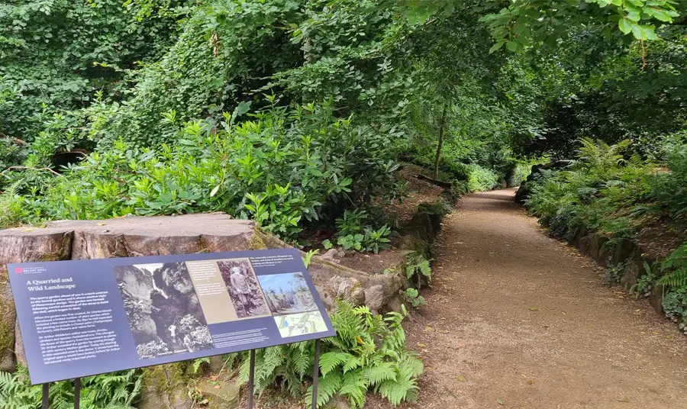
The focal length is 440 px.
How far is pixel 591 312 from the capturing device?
5.80m

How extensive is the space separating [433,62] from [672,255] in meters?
4.65

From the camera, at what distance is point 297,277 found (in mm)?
3053

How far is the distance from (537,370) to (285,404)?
241 centimetres

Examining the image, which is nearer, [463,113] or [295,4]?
[295,4]

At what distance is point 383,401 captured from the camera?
355 cm

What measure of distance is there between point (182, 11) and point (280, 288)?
7508 mm

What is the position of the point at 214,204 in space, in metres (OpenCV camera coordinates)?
(-1.62, 0.00, 5.55)

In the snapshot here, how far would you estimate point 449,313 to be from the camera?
18.9ft

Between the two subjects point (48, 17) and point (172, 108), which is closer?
point (172, 108)

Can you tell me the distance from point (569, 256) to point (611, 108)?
2.99 metres

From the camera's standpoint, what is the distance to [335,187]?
220 inches

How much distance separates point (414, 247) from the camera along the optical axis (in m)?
6.71

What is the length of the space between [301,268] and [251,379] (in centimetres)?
79

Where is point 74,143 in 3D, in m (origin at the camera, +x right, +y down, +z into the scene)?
(-6.43, -1.45, 10.60)

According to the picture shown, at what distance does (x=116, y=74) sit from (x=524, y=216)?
13.4 m

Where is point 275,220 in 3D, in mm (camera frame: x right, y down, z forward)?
(-794, 193, 5215)

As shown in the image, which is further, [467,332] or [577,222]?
[577,222]

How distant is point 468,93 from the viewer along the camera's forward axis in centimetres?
1125

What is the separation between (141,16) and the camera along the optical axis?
9.74m

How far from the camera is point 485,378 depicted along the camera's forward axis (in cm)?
407

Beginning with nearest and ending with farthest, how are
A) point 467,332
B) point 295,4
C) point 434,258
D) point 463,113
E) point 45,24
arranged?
point 467,332, point 295,4, point 434,258, point 45,24, point 463,113

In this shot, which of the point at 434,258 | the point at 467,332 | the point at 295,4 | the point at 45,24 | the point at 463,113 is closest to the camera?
the point at 467,332
